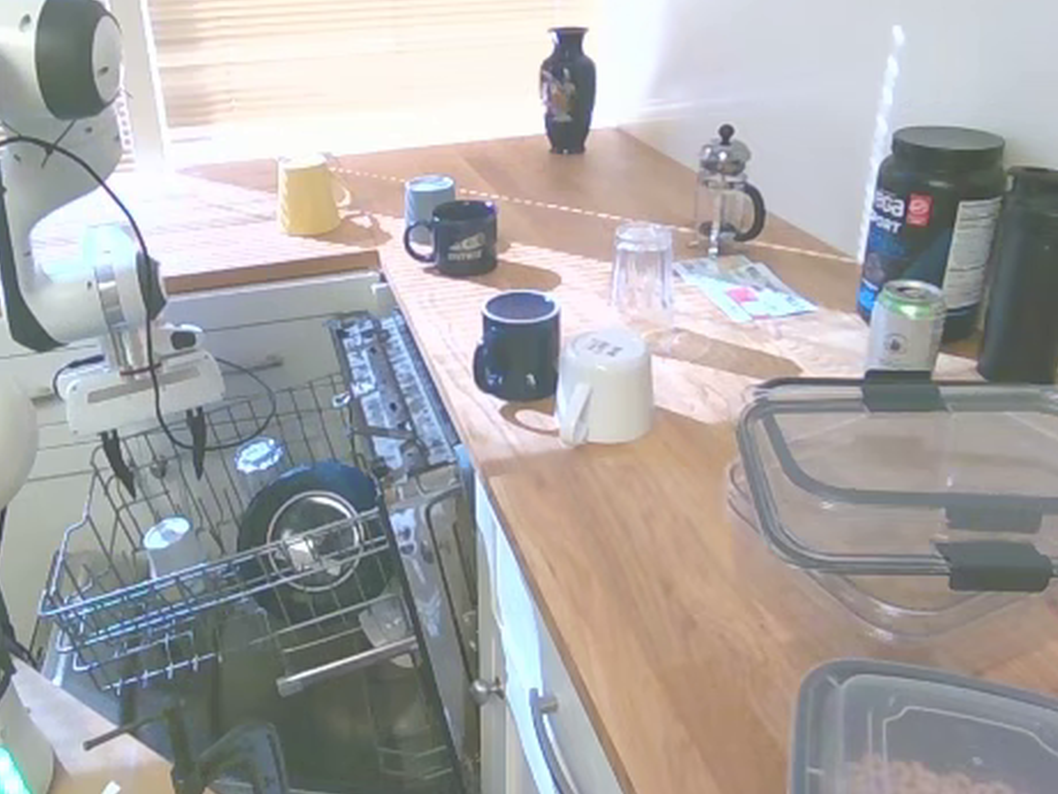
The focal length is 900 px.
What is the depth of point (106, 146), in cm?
88.3
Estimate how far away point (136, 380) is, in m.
1.16
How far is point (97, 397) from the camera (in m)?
1.14
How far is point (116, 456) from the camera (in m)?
1.16
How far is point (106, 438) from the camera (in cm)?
115.4
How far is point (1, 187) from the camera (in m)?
0.90
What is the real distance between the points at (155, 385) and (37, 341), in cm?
18.3
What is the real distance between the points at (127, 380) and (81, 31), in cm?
57.0
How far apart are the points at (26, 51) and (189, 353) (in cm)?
55.4
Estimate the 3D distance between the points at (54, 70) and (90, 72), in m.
0.03
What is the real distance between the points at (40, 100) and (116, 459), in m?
0.59
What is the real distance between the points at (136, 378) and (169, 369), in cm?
4.1
